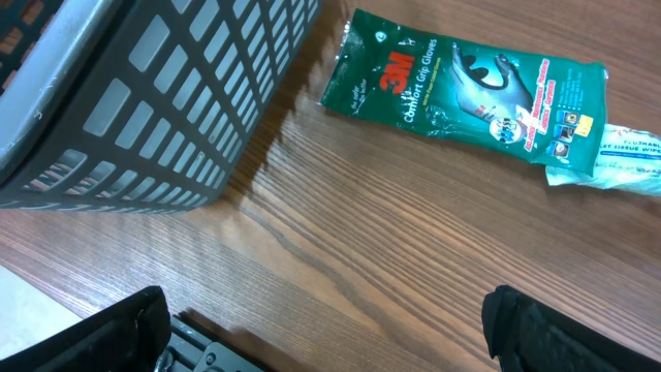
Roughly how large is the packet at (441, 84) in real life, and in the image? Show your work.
True span ≈ 29.7 cm
Endpoints: (338, 62), (604, 121)
Span in pixels = sqrt((604 - 338)^2 + (121 - 62)^2) = 272 px
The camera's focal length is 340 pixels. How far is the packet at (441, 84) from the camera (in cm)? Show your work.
Distance = focal length * true span / span in pixels = 340 * 29.7 / 272 = 37.1 cm
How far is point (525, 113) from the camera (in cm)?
36.5
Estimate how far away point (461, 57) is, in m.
0.391
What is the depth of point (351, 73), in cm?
39.8
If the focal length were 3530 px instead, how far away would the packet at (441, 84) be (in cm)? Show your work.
Distance = focal length * true span / span in pixels = 3530 * 29.7 / 272 = 385.4 cm
